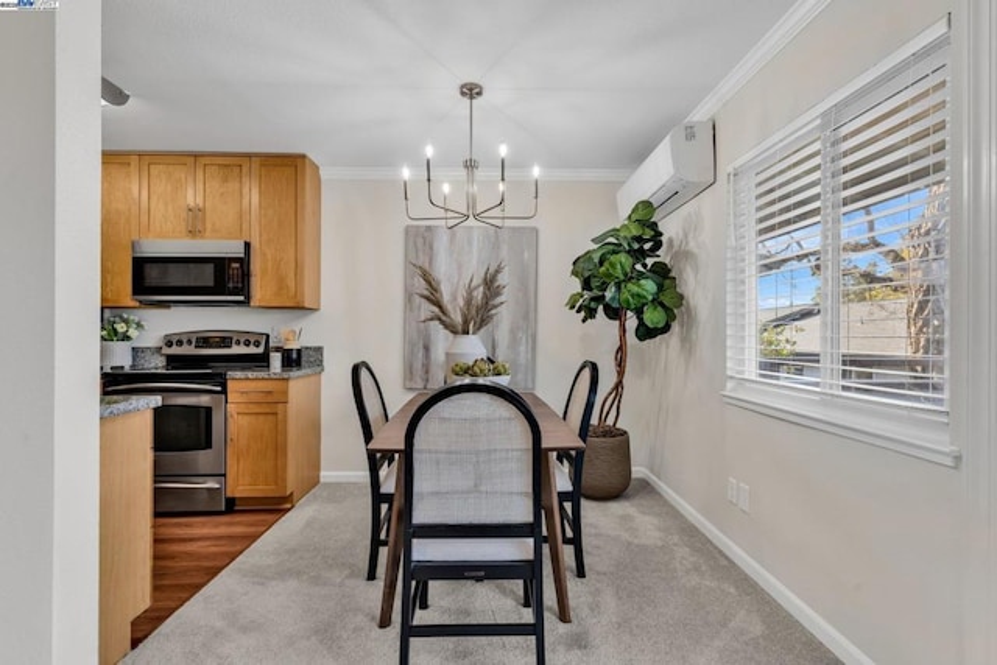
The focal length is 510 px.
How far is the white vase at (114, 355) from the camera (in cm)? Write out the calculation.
Edges: (100, 355), (132, 355)
Real size: about 23.2 cm
Size in pixels = 132 - 100 = 32 px
Depth = focal length * real size / size in pixels = 510 * 23.2 / 32 = 369.8 cm
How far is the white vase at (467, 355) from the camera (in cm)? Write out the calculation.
Edges: (452, 335), (452, 382)
Real size: about 25.6 cm
Size in pixels = 382 - 335 = 47 px
Depth = focal length * real size / size in pixels = 510 * 25.6 / 47 = 277.8 cm
